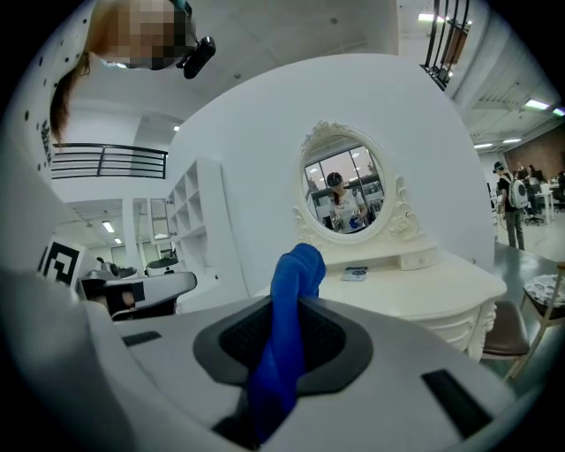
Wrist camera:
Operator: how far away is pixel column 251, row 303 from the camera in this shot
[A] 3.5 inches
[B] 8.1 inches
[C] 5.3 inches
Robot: [A]
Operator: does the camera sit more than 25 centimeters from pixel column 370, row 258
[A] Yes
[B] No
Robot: [A]
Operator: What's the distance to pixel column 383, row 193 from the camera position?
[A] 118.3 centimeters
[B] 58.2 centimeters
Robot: [B]
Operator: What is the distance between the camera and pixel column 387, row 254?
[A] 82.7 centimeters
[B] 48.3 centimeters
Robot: [B]
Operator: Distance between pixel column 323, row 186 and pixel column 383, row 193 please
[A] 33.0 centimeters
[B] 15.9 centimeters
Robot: [A]
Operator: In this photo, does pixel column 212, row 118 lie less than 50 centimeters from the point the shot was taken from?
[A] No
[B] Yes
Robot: [A]
